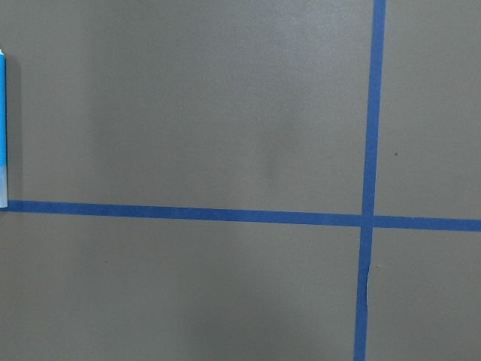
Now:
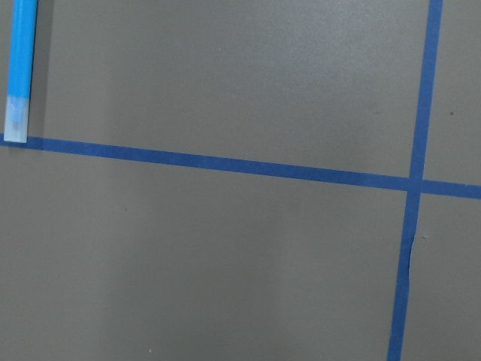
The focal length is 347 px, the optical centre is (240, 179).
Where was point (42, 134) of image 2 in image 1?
[22, 198]
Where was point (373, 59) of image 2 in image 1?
[322, 108]
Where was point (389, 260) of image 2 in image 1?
[348, 289]
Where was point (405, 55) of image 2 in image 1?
[351, 103]
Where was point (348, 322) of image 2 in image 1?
[316, 347]
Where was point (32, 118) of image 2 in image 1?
[11, 183]
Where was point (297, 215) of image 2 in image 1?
[263, 255]
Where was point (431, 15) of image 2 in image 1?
[372, 65]
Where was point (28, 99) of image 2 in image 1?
[6, 166]
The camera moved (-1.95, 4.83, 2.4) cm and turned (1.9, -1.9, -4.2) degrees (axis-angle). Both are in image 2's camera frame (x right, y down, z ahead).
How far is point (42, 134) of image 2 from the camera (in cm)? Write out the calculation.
Match in image 1: (22, 198)
Lens distortion: small
With the camera's turn undone = (22, 198) rotated by (-1.9, 1.9, 4.2) degrees = (36, 194)
Disparity in y = 194 - 134 = 60 px
Pixels from centre = 194 - 179 = 15 px
Depth = (focal length * move down - pixels from centre * move ahead) / disparity = (347 * 4.83 - 15 * 2.4) / 60 = (1676.01 - 36) / 60 = 1640.01 / 60 = 27.3 cm
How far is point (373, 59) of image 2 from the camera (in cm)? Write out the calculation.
Match in image 1: (322, 108)
Lens distortion: small
With the camera's turn undone = (322, 108) rotated by (-1.9, 1.9, 4.2) degrees = (338, 126)
Disparity in y = 126 - 59 = 67 px
Pixels from centre = 126 - 179 = -53 px
Depth = (focal length * move down - pixels from centre * move ahead) / disparity = (347 * 4.83 - (-53) * 2.4) / 67 = (1676.01 - (-127.2)) / 67 = 1803.21 / 67 = 26.9 cm
